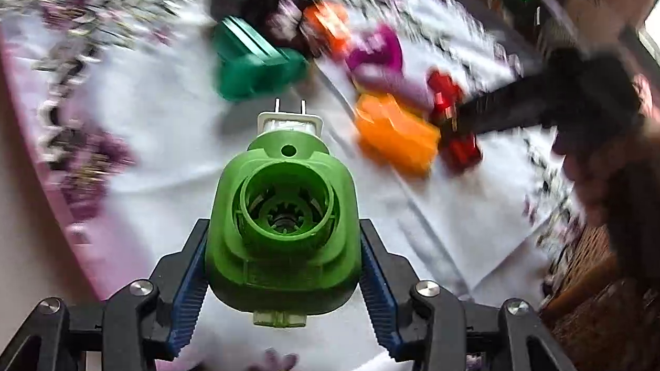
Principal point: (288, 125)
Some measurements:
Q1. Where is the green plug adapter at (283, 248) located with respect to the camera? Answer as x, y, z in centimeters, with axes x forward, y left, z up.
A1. 8.4, 0.0, -2.9

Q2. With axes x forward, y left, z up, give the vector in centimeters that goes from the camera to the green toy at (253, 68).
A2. 20.4, 1.9, 4.6

